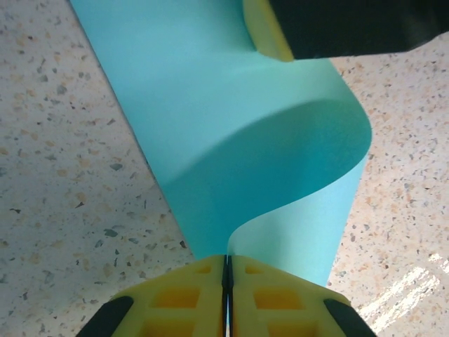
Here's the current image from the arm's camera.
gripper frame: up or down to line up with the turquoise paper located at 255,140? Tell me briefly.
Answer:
Move the gripper up.
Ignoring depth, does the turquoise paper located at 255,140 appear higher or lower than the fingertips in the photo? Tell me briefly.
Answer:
The turquoise paper located at 255,140 is higher in the photo.
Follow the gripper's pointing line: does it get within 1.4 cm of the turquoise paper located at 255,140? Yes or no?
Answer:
No.
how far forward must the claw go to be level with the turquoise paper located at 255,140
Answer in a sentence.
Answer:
For the fingertips to be even with the turquoise paper located at 255,140, the arm must advance 4.8 cm.
